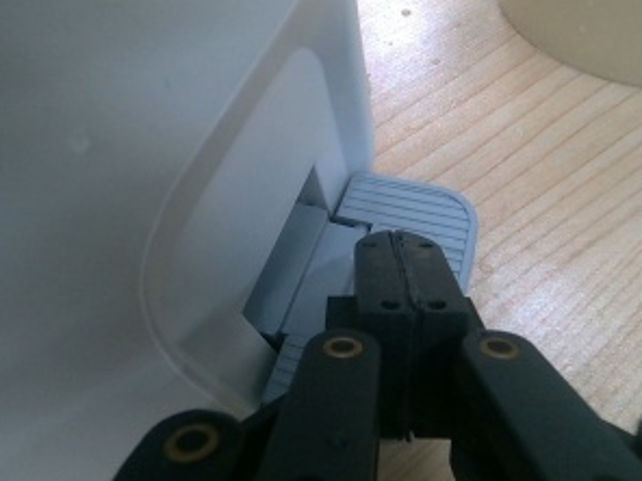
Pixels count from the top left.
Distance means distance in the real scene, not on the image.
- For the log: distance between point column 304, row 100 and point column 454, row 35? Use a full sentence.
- The vector from point column 304, row 100 to point column 454, row 35 has a length of 11cm.
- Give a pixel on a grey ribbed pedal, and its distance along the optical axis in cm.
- column 428, row 211, 12cm
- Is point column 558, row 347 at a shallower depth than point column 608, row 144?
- yep
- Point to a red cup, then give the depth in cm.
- I can't see the red cup here.
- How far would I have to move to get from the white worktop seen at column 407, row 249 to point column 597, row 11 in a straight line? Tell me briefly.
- I don't see any white worktop in this image.
